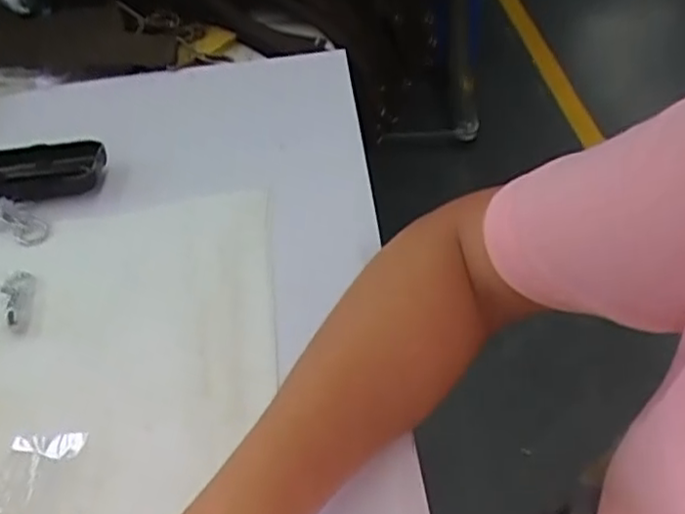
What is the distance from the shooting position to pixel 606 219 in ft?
1.009

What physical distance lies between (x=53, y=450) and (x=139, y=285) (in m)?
0.117

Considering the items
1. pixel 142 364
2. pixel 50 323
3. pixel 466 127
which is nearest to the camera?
pixel 142 364

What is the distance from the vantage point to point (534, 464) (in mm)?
1188

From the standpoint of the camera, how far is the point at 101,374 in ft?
1.343

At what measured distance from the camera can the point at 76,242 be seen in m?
0.502

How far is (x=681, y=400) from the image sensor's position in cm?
27.4

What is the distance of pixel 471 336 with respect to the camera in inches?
14.82

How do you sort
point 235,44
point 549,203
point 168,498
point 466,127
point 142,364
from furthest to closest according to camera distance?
point 466,127 → point 235,44 → point 142,364 → point 168,498 → point 549,203

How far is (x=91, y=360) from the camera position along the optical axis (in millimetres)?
420

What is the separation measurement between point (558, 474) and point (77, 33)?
1.000m

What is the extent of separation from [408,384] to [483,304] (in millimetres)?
67

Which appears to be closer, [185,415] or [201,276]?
[185,415]

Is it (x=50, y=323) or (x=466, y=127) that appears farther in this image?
(x=466, y=127)

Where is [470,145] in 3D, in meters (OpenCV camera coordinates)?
(0.365, -0.319, 1.943)

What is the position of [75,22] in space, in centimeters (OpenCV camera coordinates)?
(-25.5, -22.3, 65.4)

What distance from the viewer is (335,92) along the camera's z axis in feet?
2.098

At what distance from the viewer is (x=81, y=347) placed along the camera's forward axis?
43.0 centimetres

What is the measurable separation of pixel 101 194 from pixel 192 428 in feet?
0.792

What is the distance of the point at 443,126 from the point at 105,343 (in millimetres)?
1426

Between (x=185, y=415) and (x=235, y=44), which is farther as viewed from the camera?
(x=235, y=44)

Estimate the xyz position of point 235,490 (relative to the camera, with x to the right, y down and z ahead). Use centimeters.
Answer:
(-4.4, 9.5, 27.7)
